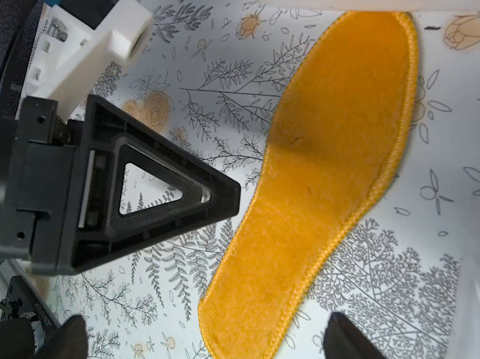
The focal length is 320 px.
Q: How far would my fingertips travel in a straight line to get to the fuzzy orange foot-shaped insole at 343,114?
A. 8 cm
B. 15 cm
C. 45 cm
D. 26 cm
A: B. 15 cm
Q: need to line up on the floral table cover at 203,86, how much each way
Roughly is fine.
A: 0 cm to the left and 1 cm up
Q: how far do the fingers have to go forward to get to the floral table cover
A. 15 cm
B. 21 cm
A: B. 21 cm
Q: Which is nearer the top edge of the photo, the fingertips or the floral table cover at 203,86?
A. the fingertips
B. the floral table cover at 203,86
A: B. the floral table cover at 203,86
